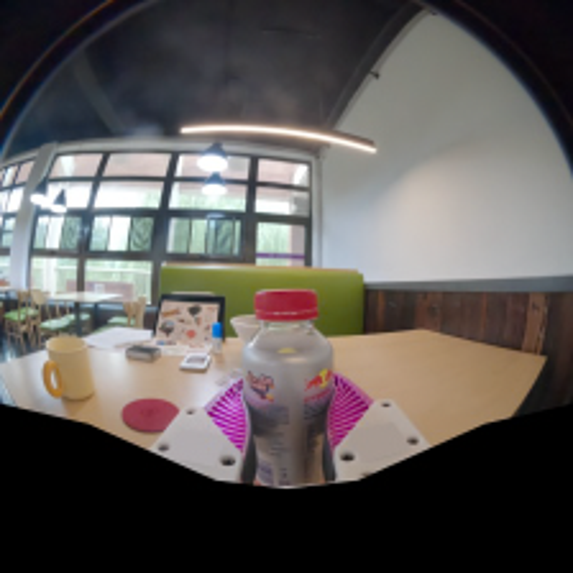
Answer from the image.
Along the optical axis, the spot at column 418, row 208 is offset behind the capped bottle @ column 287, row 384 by 1.06 m.
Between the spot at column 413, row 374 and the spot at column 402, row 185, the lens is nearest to the spot at column 413, row 374.
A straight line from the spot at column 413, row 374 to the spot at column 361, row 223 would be 1.71 m long.
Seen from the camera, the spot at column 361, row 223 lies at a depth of 1.87 m.
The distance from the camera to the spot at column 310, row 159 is 3.02 m.
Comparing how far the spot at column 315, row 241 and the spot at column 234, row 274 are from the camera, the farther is the spot at column 315, row 241.
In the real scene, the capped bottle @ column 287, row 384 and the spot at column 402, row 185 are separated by 1.60 m, point to point.
